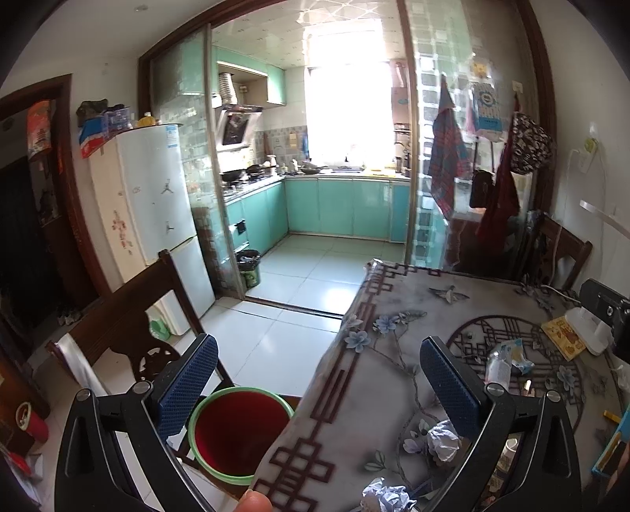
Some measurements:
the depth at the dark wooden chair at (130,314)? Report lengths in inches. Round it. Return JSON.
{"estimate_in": 17}

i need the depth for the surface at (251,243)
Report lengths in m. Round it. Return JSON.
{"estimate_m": 2.41}

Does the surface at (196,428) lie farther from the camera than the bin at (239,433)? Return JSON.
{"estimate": false}

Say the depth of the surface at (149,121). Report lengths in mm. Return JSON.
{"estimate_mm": 1069}

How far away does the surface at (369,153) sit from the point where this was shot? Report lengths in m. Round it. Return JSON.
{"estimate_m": 2.81}

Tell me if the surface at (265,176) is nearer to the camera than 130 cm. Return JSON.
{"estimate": false}

